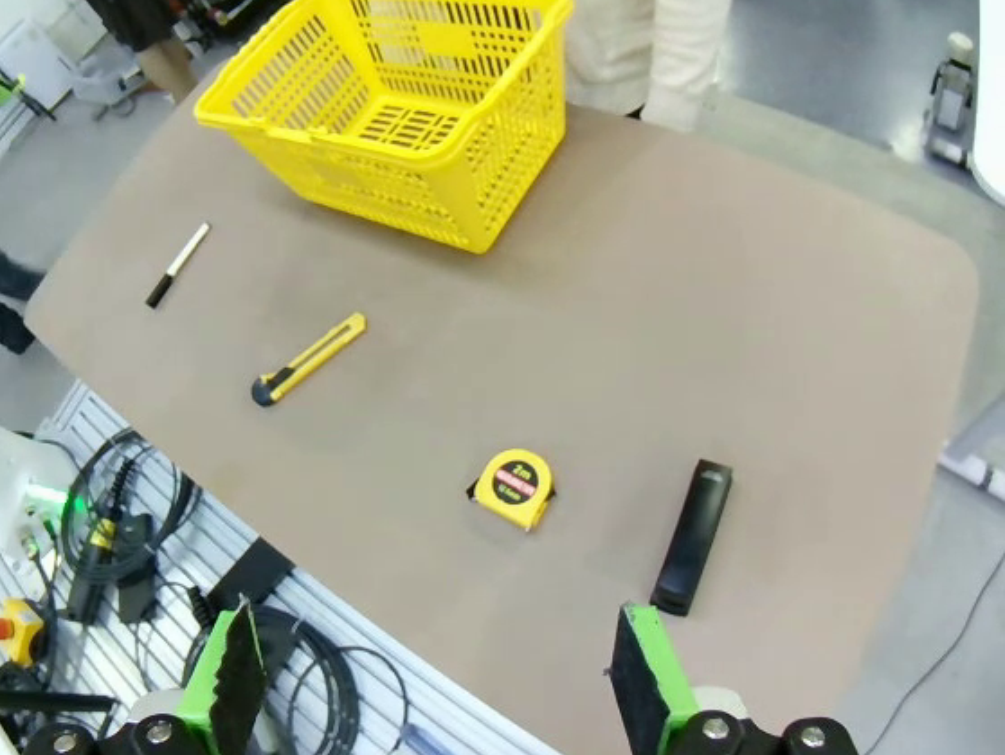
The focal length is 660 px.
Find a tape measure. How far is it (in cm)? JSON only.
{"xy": [514, 487], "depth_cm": 53.5}
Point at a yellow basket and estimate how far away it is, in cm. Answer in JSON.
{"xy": [402, 100], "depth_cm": 78.1}
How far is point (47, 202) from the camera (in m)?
2.797
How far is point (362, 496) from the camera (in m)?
0.605
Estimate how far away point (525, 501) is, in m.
0.526
